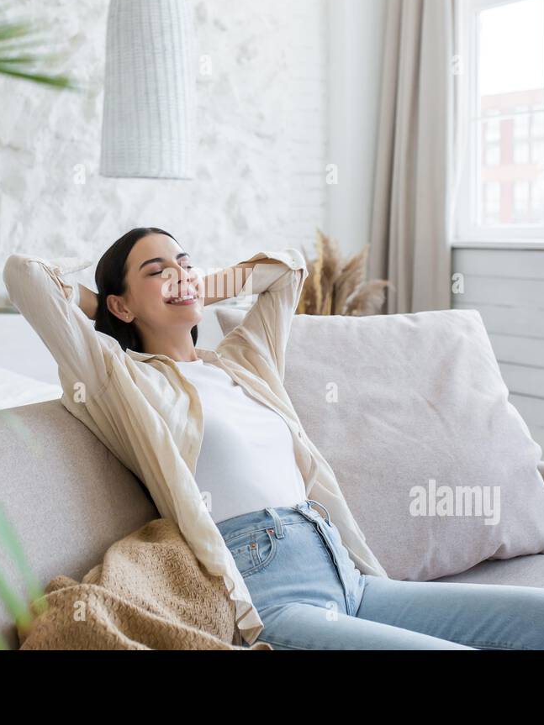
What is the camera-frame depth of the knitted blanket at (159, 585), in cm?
128.9
